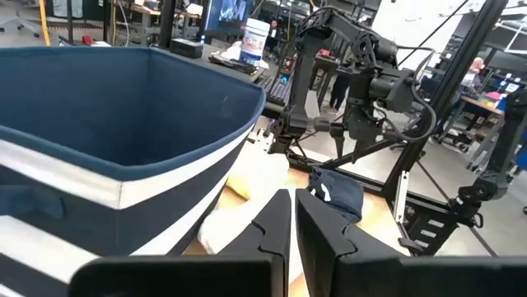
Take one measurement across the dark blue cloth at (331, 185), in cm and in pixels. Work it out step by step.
Physical size ≈ 16.2 cm
Endpoints: (312, 171), (361, 207)
Size in pixels = √((361 − 312)² + (207 − 171)²) = 61 px
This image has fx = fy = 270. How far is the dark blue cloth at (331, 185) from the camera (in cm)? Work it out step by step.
Depth = focal length × physical size / size in pixels = 270 × 16.2 / 61 = 71.7 cm
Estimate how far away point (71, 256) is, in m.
0.23
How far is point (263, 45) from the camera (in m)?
1.27
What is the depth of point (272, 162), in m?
0.72
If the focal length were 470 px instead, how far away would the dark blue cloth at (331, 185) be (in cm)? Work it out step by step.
Depth = focal length × physical size / size in pixels = 470 × 16.2 / 61 = 124.8 cm
